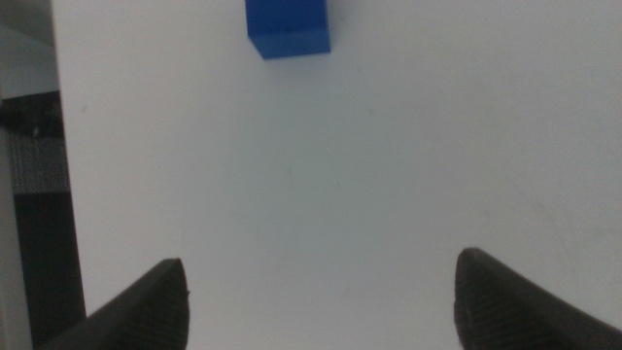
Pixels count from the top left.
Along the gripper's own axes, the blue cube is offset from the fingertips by 0.018 m to the left, 0.060 m up and 0.191 m forward.
